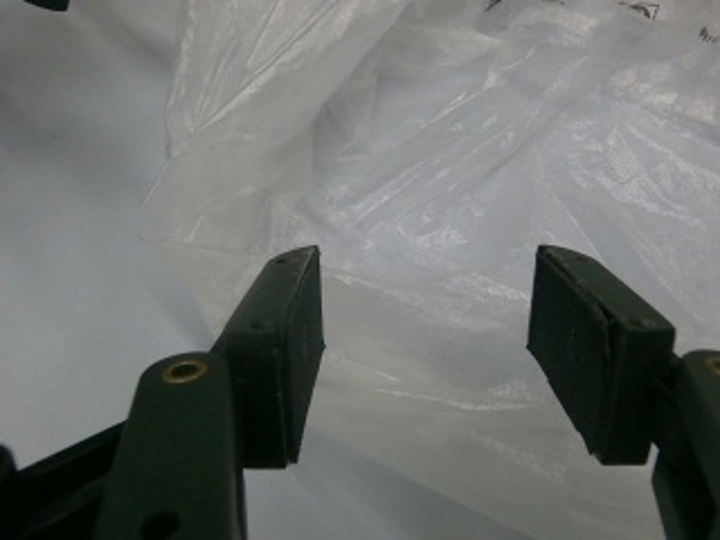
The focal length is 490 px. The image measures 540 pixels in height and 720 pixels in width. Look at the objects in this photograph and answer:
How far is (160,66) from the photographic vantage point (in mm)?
242

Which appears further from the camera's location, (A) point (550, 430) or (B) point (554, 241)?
(B) point (554, 241)

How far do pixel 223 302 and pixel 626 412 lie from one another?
12.3 centimetres

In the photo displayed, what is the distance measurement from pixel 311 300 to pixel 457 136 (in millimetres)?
113

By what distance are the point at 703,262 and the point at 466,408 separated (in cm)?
8.2

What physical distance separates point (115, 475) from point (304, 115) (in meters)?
0.169

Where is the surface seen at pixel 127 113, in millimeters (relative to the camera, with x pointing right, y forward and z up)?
(-104, 227, 70)

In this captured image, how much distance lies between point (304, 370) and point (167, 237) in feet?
0.384

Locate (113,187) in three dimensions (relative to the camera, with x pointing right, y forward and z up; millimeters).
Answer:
(-98, 203, 33)

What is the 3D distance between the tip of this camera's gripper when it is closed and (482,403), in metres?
0.036

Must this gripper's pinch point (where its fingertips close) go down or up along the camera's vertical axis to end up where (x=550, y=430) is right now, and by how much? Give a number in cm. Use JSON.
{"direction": "down", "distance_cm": 3.3}

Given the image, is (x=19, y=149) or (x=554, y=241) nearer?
(x=554, y=241)

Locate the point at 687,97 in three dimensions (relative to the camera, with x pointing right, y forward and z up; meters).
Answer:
(0.118, 0.166, 0.062)

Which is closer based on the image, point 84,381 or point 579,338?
point 579,338

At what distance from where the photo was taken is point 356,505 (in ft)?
0.405

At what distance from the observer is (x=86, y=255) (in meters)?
0.187

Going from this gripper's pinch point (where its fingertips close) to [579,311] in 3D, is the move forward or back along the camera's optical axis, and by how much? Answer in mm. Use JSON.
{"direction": "back", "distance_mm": 30}

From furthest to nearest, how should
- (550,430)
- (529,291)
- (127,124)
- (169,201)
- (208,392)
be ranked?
(127,124) > (169,201) > (529,291) > (550,430) > (208,392)

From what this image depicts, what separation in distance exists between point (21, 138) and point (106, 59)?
0.057 m

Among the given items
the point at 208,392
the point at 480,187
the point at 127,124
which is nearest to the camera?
the point at 208,392

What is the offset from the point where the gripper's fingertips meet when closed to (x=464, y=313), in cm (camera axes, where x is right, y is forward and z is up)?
(1.3, 3.3, -0.5)

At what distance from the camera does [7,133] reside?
234 mm

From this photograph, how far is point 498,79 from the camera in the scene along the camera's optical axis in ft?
0.632

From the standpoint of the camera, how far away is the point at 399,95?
0.199 meters

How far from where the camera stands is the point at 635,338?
0.225 ft

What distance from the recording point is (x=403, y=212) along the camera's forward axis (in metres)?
0.168

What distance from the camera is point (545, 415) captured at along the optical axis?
12.4 cm
